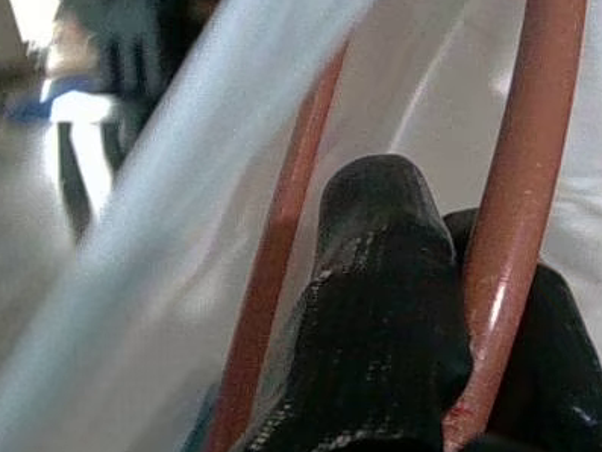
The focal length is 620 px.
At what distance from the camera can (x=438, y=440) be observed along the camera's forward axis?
6.9cm

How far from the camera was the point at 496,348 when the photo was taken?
0.208ft

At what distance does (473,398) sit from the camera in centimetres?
6.2

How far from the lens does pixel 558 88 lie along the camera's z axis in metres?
0.071

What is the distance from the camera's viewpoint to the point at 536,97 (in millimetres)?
70

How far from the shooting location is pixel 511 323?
0.213 feet

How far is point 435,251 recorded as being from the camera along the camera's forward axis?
6.6 centimetres

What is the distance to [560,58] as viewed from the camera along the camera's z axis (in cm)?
7.2
